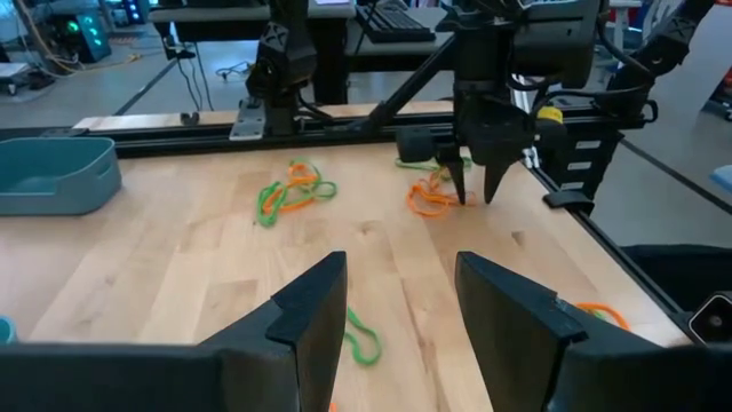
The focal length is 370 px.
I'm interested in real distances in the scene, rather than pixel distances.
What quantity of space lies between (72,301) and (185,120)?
404mm

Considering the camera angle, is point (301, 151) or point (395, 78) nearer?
point (301, 151)

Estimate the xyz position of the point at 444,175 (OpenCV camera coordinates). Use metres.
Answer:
(0.106, -0.048, 0.523)

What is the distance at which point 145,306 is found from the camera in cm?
33.9

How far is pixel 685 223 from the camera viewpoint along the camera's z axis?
1.757 m

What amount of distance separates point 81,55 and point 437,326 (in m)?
5.112

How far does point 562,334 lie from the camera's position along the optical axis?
0.061 meters

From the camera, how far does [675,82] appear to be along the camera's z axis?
9.687 feet

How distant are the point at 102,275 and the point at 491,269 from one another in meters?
0.414

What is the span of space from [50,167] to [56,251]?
17.5 centimetres

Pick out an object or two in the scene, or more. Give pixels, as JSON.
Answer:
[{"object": "orange band", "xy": [432, 200]}]

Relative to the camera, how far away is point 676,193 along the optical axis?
1.961 meters

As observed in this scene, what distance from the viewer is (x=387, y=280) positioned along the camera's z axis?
366mm

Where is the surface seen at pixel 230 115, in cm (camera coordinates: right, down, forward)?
(-25.8, -17.6, 68.7)

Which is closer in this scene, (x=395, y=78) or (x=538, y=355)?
(x=538, y=355)

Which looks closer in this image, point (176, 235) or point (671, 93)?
point (176, 235)

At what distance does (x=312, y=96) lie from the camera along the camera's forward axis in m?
0.945

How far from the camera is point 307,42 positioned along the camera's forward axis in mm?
521
